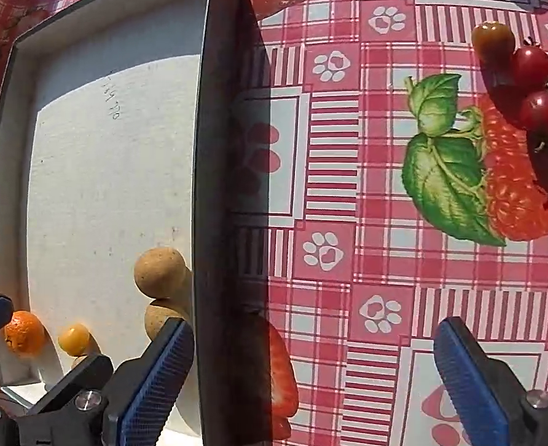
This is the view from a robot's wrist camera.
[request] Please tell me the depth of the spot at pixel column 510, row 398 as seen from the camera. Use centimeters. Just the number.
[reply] 6.9
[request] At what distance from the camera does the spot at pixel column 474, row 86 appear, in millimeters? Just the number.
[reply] 157
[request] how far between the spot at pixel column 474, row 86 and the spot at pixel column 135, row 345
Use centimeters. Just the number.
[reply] 23.9
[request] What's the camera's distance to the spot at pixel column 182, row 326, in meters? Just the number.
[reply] 0.114
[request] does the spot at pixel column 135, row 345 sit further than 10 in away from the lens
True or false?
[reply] false
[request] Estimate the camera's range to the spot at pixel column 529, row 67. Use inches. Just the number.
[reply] 5.2
